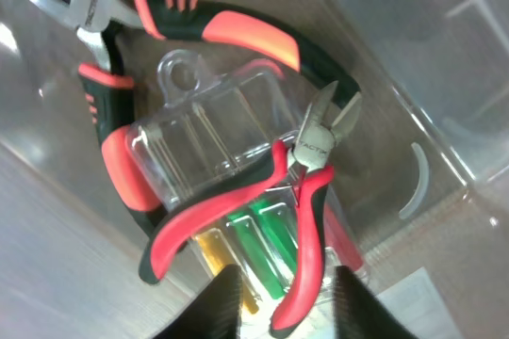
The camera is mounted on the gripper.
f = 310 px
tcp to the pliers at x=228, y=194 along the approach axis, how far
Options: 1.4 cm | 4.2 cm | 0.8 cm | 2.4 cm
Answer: 2.4 cm
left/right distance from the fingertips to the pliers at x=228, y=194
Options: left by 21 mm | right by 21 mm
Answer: left by 21 mm
